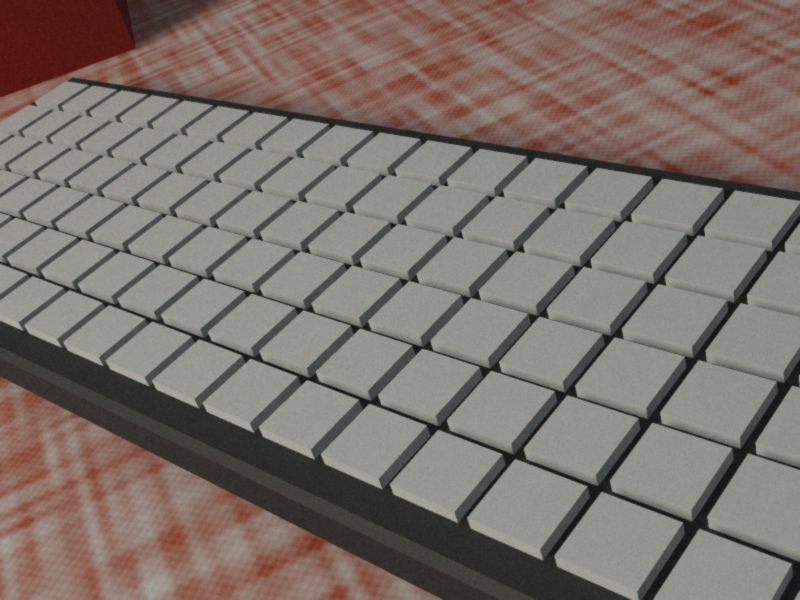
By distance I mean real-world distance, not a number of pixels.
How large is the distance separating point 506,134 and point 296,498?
162 millimetres

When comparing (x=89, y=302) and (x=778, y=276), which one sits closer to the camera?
(x=778, y=276)

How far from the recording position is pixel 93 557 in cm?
23.8

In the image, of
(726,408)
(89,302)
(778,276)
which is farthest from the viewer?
(89,302)

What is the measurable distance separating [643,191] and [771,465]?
0.318ft

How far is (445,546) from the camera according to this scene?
0.196 m

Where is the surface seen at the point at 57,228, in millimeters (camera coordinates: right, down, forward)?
(-108, -23, 338)

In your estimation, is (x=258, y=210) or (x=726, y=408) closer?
(x=726, y=408)

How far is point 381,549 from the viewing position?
0.206 meters

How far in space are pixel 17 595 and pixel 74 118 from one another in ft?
0.703

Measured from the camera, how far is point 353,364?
9.46 inches

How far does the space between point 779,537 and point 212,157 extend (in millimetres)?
223

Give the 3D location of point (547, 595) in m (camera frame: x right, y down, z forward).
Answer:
(0.025, 0.050, 0.182)

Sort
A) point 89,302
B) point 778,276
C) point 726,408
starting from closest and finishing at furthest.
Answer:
point 726,408 < point 778,276 < point 89,302

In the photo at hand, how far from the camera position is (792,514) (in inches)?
7.03

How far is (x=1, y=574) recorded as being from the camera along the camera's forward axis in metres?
0.241

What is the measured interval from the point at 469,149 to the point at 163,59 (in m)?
0.218

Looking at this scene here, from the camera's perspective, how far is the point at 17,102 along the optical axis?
47.6 cm

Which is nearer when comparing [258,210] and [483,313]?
[483,313]

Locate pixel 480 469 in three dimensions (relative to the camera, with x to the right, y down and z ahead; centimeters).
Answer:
(1.5, 3.2, 20.5)

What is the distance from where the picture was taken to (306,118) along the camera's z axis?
0.354m

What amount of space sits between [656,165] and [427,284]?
0.280 feet

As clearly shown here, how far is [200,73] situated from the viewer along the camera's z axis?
1.467 ft
